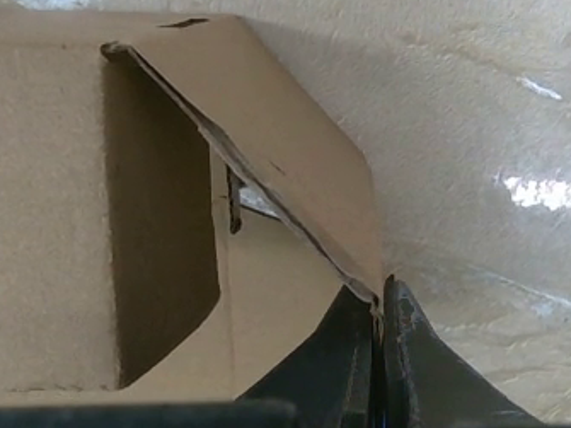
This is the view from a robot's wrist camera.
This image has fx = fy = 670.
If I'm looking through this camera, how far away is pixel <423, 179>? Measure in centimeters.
About 18.3 cm.
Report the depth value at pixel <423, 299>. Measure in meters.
About 0.195 m.
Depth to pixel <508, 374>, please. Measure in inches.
About 7.8 in.
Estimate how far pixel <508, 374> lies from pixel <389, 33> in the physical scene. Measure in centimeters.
About 10.8 cm.
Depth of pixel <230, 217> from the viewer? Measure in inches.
About 7.9 in.
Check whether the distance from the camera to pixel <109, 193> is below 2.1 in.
No.
